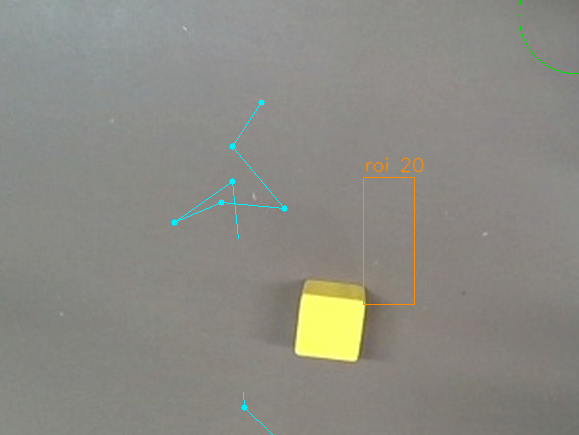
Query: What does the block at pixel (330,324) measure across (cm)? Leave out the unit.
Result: 5.2
